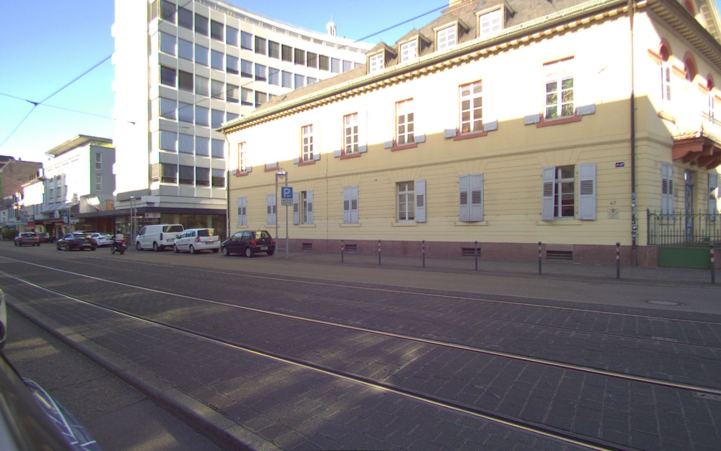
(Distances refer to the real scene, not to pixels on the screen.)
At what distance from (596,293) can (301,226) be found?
17.7 m

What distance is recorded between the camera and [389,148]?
759 inches

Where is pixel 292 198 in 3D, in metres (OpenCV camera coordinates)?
(-3.19, -1.27, 19.05)

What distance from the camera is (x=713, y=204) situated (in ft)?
54.0

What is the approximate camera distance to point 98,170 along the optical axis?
5110cm

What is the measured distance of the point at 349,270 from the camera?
14.1m

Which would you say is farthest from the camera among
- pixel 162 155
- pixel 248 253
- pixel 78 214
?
pixel 78 214

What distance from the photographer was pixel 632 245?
12893 millimetres

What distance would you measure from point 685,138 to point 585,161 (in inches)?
141

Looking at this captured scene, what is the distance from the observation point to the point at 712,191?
16467 mm

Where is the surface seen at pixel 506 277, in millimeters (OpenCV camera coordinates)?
(4635, 1573, 11487)

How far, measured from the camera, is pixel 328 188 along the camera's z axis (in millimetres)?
22099

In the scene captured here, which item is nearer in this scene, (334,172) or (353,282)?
(353,282)

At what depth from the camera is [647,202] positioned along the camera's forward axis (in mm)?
12682

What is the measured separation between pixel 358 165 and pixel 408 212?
396cm

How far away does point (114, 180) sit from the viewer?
52.1 meters

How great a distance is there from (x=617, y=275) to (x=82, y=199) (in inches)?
2458

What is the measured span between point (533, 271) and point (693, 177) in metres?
9.82

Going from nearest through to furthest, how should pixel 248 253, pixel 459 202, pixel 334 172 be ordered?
pixel 459 202
pixel 248 253
pixel 334 172

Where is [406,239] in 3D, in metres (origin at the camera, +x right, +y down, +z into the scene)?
(2.55, 0.77, 18.68)

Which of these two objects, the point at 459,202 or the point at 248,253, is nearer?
the point at 459,202

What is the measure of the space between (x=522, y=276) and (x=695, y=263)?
5861mm
